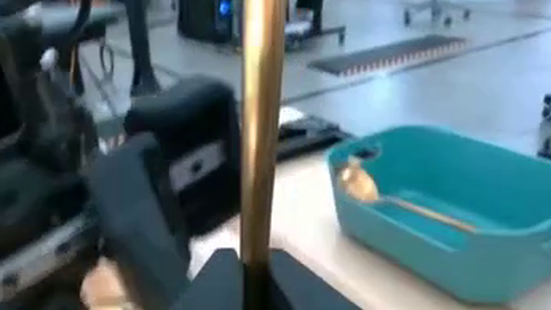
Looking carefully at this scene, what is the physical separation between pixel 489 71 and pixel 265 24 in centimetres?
426.6

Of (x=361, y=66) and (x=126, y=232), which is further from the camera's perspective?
(x=361, y=66)

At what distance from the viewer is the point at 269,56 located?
90 mm

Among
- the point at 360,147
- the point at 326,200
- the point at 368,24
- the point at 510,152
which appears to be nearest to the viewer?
the point at 510,152

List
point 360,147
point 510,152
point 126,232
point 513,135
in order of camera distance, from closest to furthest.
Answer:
point 126,232
point 510,152
point 360,147
point 513,135

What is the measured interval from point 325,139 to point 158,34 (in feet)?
16.084

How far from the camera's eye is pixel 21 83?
165mm

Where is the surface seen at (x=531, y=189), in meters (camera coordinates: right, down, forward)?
(0.231, 0.032, 0.506)

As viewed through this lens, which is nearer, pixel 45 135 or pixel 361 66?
pixel 45 135

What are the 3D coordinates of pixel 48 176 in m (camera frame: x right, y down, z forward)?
(-0.079, 0.007, 0.172)

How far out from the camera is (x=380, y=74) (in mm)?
4104

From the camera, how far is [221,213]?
0.215 meters

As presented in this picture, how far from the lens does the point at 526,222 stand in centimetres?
51.4

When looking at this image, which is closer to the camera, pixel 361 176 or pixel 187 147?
pixel 187 147

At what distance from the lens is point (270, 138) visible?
0.095 m

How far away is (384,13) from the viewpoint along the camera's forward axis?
224.95 inches

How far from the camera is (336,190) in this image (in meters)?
0.518

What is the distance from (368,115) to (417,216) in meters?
2.838

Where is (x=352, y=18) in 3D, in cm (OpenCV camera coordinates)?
(77.4, -142.3, 564.9)

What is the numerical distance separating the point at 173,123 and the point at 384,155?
429 millimetres

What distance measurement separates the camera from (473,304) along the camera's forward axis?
0.441m

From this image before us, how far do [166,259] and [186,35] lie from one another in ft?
17.273

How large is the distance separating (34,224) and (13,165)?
0.022m
